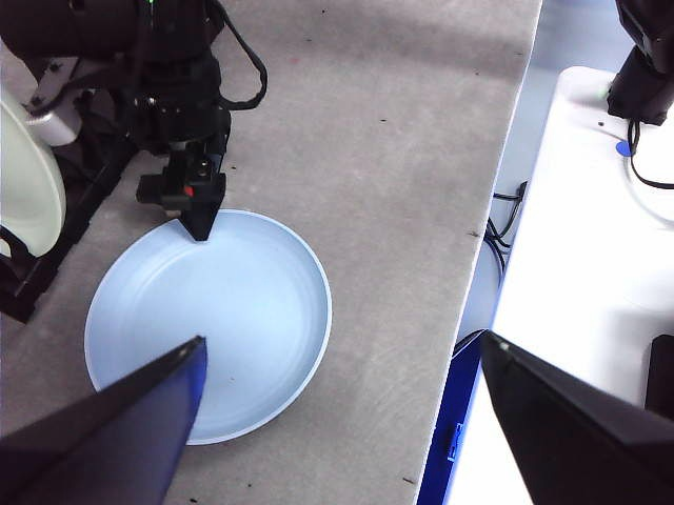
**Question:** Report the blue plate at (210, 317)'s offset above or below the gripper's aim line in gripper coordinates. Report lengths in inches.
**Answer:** 4.9 down

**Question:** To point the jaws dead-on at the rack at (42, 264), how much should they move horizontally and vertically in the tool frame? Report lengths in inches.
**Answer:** 10.5 left / 3.4 down

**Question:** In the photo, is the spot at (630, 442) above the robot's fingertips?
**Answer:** no

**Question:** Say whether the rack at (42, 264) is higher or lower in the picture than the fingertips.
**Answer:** higher

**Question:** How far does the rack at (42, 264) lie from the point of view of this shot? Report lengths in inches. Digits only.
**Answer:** 16.7

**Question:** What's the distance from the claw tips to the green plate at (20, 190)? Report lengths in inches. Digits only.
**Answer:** 15.2

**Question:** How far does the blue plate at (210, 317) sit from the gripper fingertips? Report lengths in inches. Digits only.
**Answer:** 11.9

